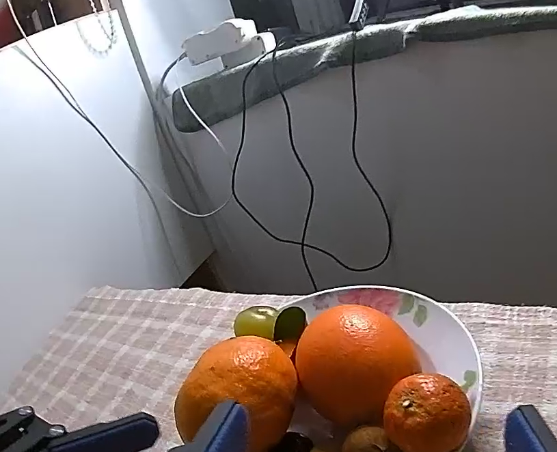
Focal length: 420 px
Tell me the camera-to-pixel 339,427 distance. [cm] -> 20.0
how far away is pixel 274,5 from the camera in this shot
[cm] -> 117.3
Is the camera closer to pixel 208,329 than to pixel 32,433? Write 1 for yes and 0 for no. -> 0
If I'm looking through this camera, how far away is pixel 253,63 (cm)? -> 58.9
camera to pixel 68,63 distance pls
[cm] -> 58.5
